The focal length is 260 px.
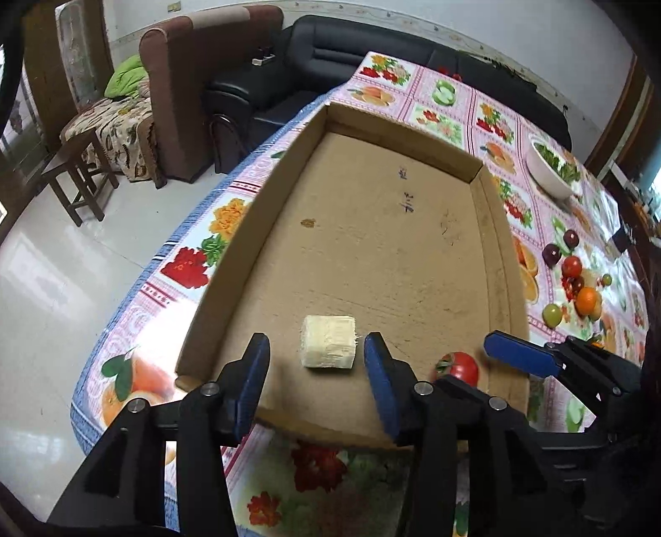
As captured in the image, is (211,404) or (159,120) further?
(159,120)

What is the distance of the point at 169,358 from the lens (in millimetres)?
130

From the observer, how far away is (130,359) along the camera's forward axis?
12.2 centimetres

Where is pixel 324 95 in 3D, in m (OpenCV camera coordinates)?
(-0.006, -0.279, 0.351)

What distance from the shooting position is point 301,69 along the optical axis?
44.00 inches

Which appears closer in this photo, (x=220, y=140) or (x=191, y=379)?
(x=191, y=379)

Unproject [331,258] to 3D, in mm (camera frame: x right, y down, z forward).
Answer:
(1, -7, 186)

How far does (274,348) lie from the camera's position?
146mm

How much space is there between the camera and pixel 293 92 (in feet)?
3.758

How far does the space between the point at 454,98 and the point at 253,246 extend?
495 mm

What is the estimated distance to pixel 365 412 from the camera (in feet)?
0.443

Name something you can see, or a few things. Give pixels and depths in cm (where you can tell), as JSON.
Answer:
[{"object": "red tomato", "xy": [460, 369], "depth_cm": 12.8}, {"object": "shallow cardboard tray", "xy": [499, 232], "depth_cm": 20.9}, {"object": "pale yellow cut fruit chunk", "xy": [329, 341], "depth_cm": 12.4}, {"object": "stool", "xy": [78, 172]}]

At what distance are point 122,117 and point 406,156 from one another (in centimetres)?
170.2

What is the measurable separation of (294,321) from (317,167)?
15.4cm

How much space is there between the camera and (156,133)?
38.22 inches

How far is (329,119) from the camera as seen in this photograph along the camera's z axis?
0.266 m

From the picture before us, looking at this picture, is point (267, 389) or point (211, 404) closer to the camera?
point (211, 404)

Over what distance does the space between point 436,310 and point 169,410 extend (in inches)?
6.85
